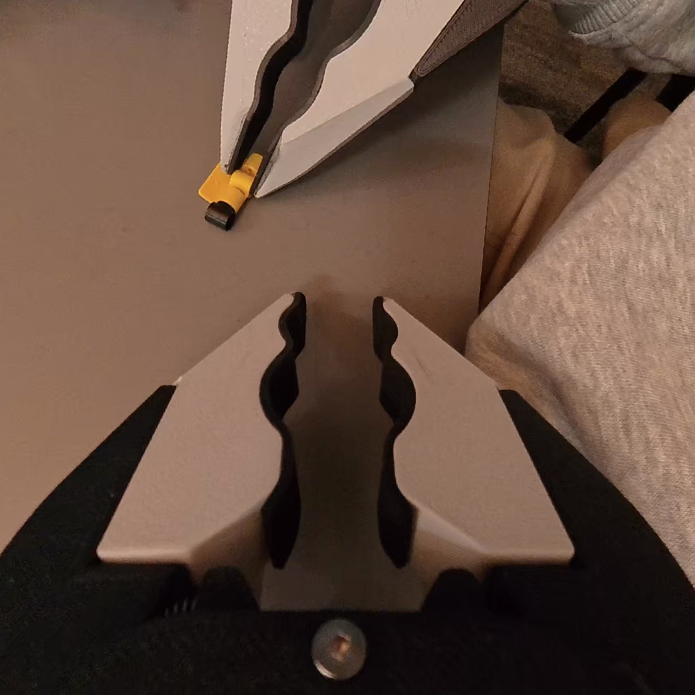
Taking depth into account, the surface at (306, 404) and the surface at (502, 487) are 8.8 centimeters apart.
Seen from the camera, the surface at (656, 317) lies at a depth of 12.7 centimeters.
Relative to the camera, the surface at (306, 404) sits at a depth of 15.2 centimeters.
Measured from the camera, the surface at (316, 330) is 16.0 centimeters away.
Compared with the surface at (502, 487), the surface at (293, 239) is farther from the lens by 9.3 centimeters.
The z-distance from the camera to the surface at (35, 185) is 14.7 centimeters.
